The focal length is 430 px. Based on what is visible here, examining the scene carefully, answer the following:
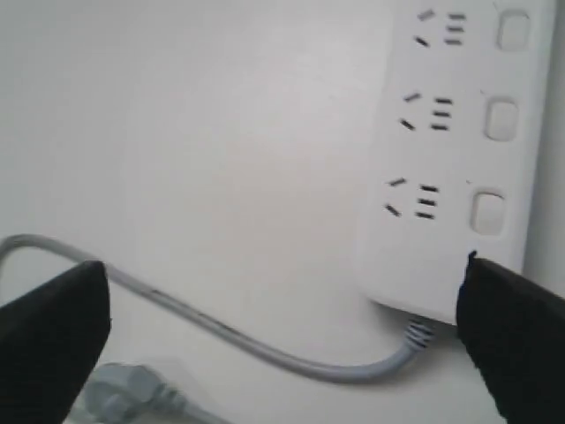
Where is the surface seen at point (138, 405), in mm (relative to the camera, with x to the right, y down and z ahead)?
(-81, 121, 249)

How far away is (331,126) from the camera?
257 millimetres

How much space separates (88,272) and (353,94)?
18.9 cm

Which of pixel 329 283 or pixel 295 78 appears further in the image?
pixel 295 78

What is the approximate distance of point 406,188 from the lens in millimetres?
207

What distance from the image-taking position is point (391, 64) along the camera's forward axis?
0.219 m

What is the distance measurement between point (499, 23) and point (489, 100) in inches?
1.45

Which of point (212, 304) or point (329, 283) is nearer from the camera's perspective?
point (329, 283)

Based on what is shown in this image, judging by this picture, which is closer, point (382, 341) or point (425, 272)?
point (425, 272)

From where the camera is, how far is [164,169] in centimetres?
30.0

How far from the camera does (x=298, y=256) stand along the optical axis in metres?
0.249

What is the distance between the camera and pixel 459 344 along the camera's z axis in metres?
0.213

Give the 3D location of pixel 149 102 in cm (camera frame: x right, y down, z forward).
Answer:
(-9.6, -6.6, 31.8)

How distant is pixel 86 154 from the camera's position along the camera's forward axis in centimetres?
33.2

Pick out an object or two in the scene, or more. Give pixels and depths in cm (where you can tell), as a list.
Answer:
- grey cord (265, 353)
- strip (459, 159): 20.1 cm

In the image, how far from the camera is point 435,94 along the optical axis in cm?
21.0

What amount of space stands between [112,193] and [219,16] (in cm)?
14.8

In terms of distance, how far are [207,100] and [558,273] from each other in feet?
0.742
